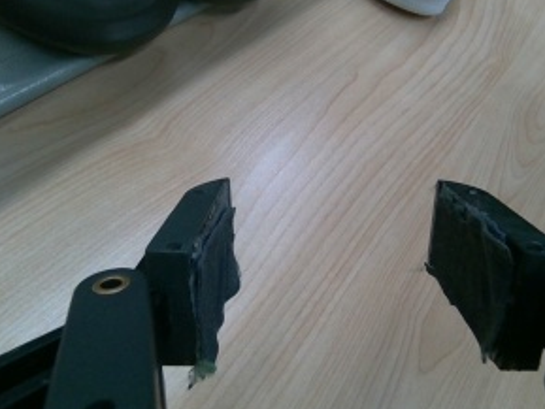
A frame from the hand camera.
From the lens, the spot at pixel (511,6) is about 39.1 cm away.
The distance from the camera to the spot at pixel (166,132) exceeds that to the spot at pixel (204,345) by 14.4 cm.
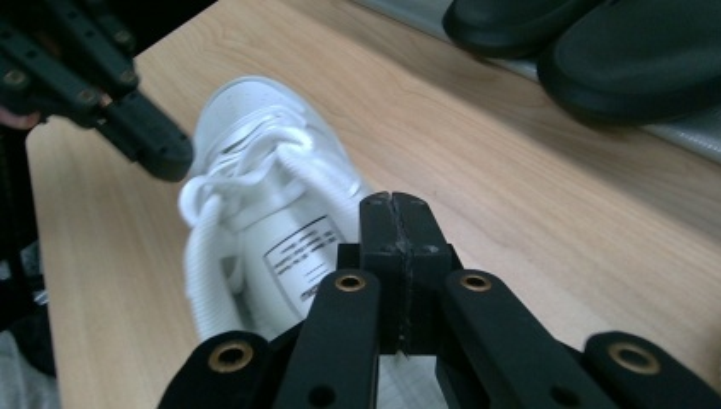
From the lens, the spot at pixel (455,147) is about 24.0 cm away.
